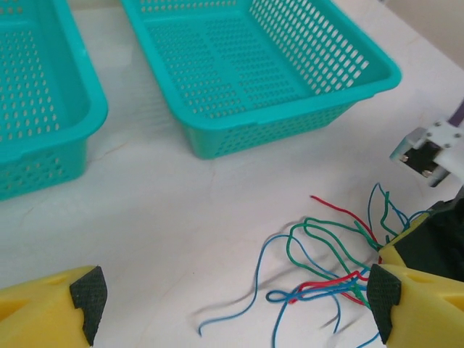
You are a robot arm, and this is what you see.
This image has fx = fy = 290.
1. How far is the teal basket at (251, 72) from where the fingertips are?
38.0cm
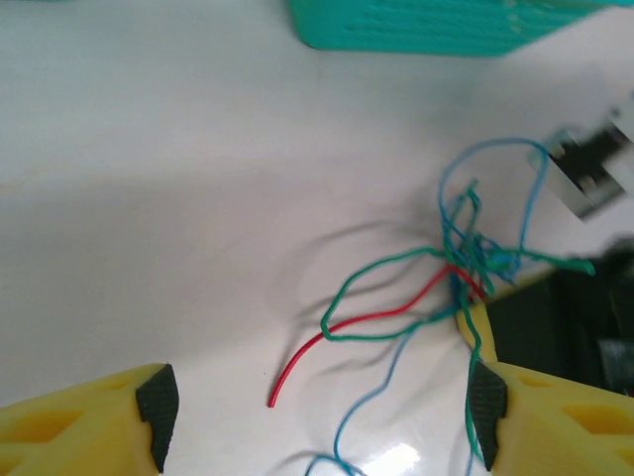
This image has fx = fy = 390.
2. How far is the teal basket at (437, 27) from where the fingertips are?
22.9cm
